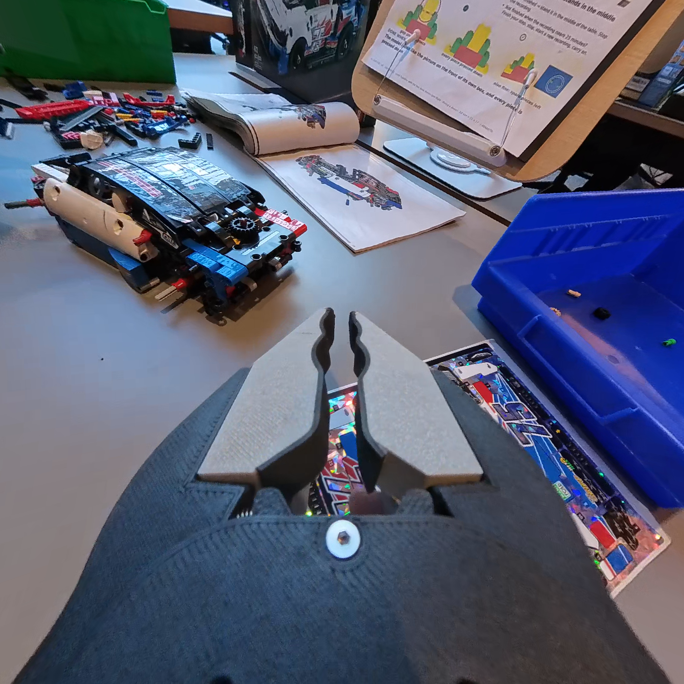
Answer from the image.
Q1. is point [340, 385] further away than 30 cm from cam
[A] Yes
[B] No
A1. B

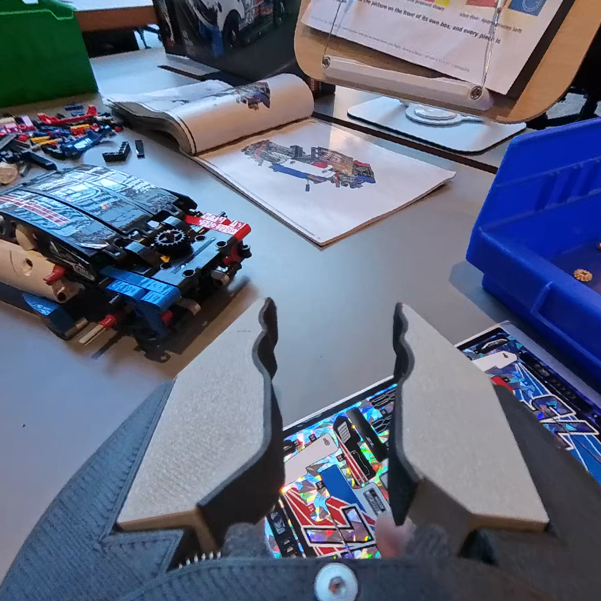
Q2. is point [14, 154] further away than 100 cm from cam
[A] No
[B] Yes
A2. A

